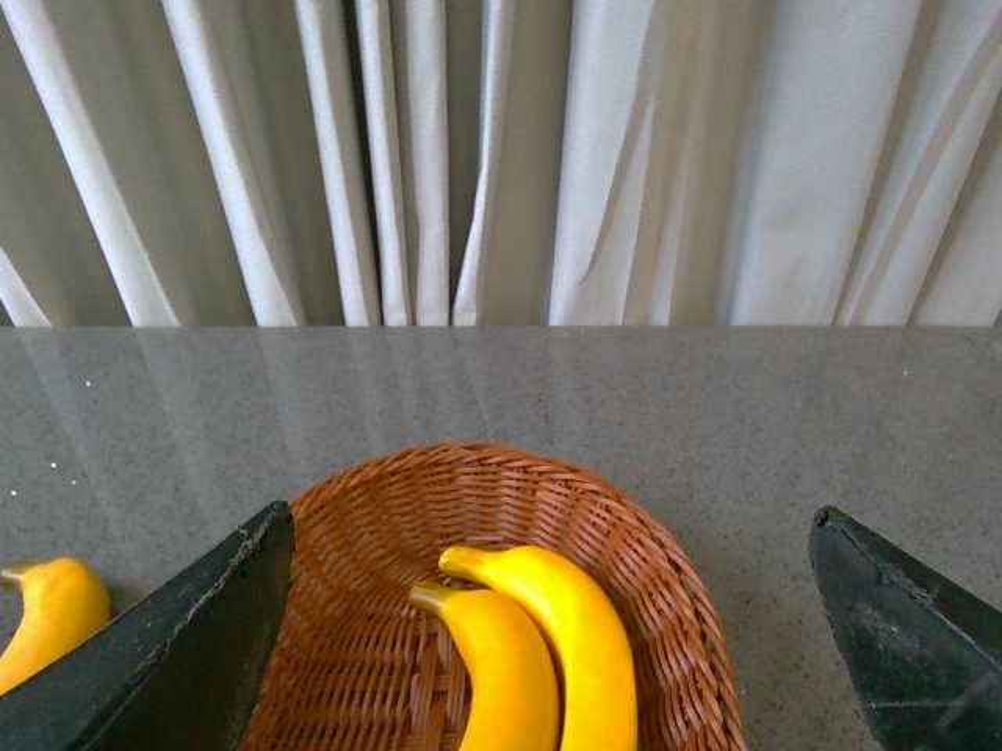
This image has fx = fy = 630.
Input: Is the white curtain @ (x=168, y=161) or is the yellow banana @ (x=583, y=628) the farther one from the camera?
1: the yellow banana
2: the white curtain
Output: 2: the white curtain
